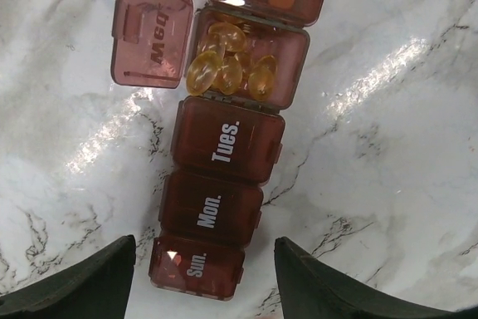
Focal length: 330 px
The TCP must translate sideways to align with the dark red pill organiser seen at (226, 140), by 0.009m to the right.
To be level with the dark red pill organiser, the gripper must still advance 0.013m.
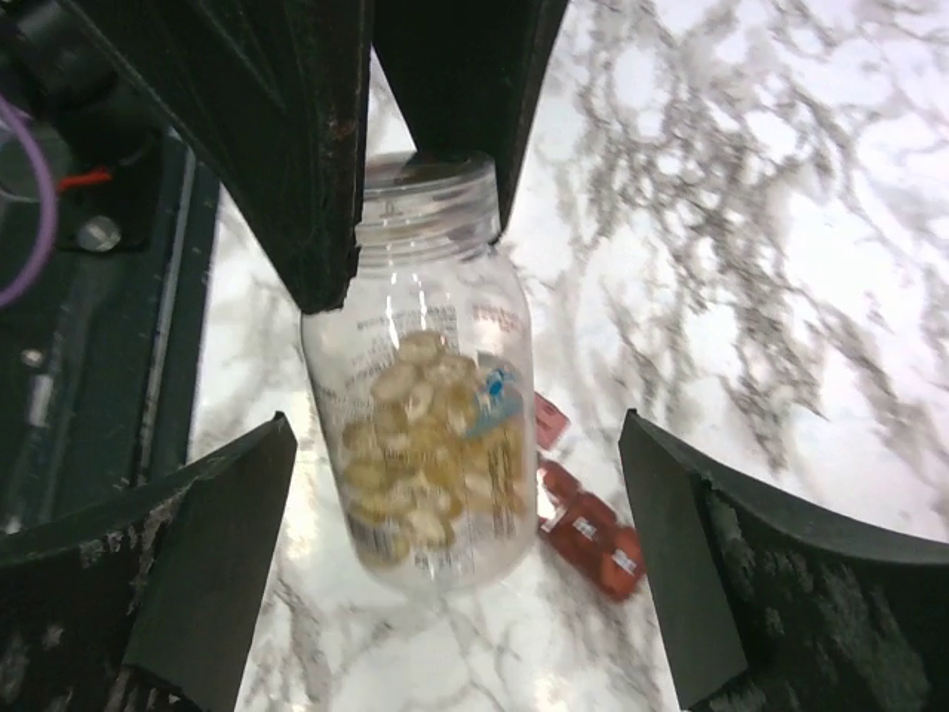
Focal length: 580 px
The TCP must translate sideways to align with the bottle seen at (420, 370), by 0.005m to the left.
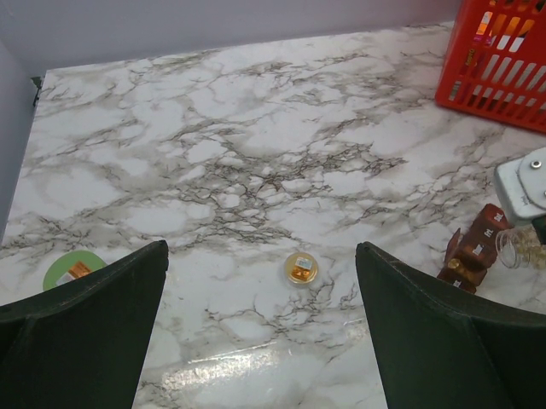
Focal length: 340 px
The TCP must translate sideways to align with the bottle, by 0.224m to the right.
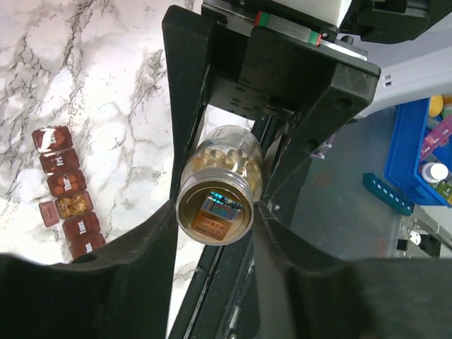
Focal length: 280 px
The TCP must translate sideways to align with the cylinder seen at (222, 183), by 0.004m to the right.
